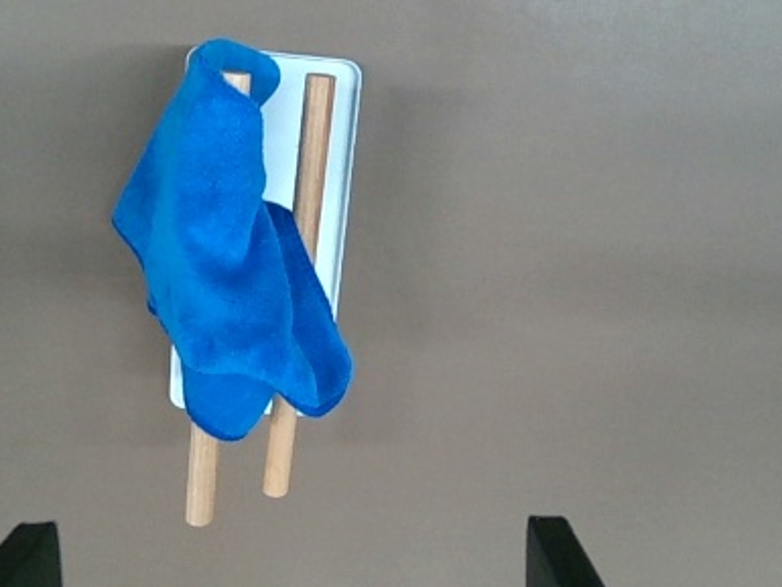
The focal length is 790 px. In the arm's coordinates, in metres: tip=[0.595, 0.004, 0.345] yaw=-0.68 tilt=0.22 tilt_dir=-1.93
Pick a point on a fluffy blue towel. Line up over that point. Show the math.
Fluffy blue towel: at (234, 293)
Spot straight below the gripper: (291, 215)
Error right in the picture ≈ -0.027 m
Error up in the picture ≈ -0.023 m
Picture right, in the arm's axes = (cos(yaw), sin(yaw)) = (cos(-0.68), sin(-0.68)) = (0.778, -0.629)
Picture up, in the arm's axes = (-sin(yaw), cos(yaw)) = (0.629, 0.778)
Move = error right × picture right + error up × picture up = -0.027 × (0.778, -0.629) + (-0.023) × (0.629, 0.778) = (-0.035, -0.001) m
Goal = tip + move = (0.595, 0.004) + (-0.035, -0.001) = (0.560, 0.003) m
Length of the move = √((-0.035)² + (-0.001)²) = 0.035 m
Lined up to begin with (within 0.02 m)? 0.035 ≥ 0.02, so no
